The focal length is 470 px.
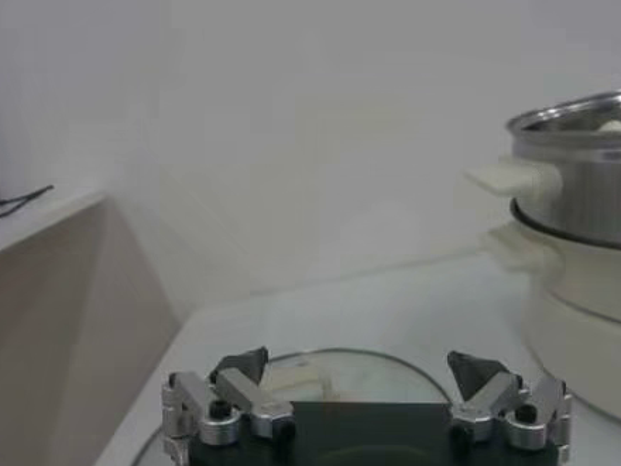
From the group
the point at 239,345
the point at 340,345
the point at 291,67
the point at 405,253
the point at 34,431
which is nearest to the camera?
the point at 340,345

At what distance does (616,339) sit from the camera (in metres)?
0.307

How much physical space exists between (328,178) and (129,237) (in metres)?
0.310

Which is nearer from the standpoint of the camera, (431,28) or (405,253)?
(431,28)

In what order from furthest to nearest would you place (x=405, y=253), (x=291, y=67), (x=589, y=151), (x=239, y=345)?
(x=405, y=253), (x=291, y=67), (x=239, y=345), (x=589, y=151)

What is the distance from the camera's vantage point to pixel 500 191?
323 millimetres

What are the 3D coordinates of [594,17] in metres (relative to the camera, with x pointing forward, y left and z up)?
(0.582, -0.371, 0.280)

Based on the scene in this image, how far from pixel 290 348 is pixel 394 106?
347 millimetres

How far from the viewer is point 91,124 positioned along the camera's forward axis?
0.665 meters

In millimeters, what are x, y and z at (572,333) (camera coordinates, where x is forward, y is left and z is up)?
(343, -203, -78)

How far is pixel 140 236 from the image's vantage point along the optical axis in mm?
707

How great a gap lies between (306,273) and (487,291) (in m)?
0.268

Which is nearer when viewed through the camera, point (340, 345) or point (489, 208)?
point (340, 345)

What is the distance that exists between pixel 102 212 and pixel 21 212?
0.122 meters

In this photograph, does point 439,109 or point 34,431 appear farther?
point 34,431

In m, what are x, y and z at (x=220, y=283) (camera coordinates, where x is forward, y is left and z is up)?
(0.722, 0.136, -0.077)

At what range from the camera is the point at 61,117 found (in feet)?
2.180

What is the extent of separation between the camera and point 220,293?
0.727 meters

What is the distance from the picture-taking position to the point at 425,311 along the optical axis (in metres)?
0.558

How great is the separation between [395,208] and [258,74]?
26.4 cm

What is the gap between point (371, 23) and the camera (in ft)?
1.977

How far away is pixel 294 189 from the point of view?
2.207 feet

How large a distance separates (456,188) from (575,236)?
355 millimetres
